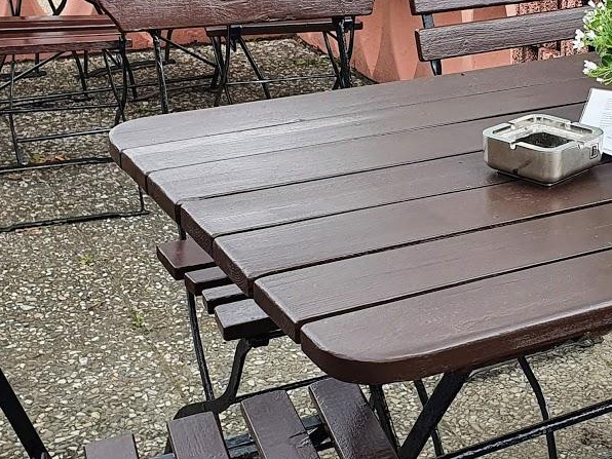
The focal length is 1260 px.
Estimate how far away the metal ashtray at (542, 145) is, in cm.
203.3
